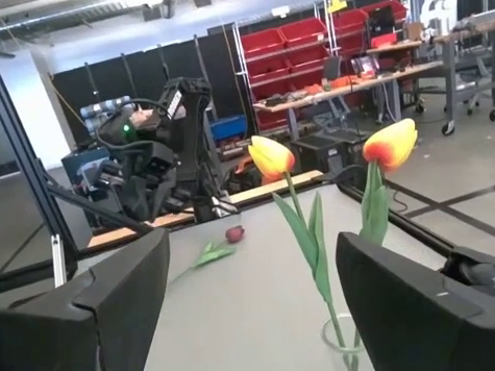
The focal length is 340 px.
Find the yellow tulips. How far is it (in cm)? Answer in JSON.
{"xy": [270, 155], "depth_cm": 32.0}
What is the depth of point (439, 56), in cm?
332.5
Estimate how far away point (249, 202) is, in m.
0.94
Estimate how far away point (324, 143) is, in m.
2.50
